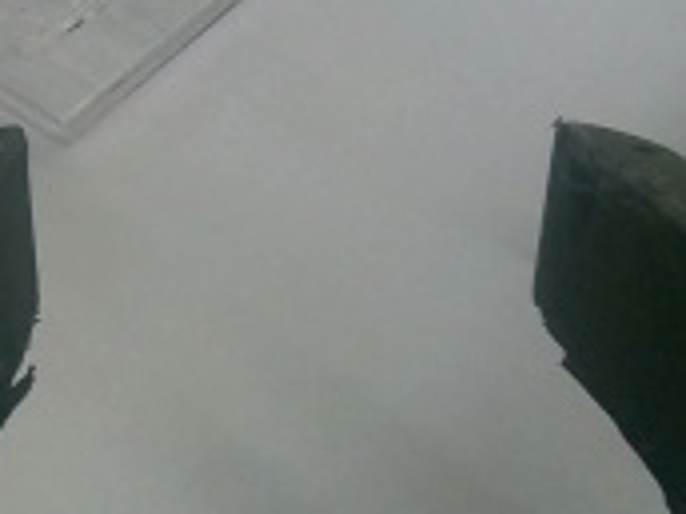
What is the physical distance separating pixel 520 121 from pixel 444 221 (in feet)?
0.128

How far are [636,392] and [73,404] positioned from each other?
0.126 meters

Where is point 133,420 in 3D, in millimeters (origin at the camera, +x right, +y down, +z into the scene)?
(-44, 34, 179)

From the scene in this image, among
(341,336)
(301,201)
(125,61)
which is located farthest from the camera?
(125,61)

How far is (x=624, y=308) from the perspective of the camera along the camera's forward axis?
9.1 centimetres

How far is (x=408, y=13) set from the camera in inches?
9.96

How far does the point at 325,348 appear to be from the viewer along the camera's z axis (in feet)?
0.625

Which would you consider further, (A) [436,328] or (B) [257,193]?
(B) [257,193]

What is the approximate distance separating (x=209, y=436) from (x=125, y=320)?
0.112ft

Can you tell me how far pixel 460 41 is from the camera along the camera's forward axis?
0.246 m

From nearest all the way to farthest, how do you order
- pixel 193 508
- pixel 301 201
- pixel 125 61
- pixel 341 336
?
pixel 193 508, pixel 341 336, pixel 301 201, pixel 125 61

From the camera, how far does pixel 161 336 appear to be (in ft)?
0.626

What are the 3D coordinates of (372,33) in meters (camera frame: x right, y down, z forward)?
(0.008, -0.064, 0.248)

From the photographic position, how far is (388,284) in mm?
200

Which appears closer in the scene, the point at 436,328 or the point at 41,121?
the point at 436,328

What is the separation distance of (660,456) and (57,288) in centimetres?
14.6

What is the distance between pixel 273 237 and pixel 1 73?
9.6 centimetres

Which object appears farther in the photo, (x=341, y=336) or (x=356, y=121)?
(x=356, y=121)

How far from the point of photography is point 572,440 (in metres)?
0.180

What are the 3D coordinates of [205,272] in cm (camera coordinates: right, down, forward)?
(-3.2, 0.4, 20.1)

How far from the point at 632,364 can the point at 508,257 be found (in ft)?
0.380

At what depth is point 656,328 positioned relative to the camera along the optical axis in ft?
0.283

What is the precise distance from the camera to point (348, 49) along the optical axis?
24.4 centimetres
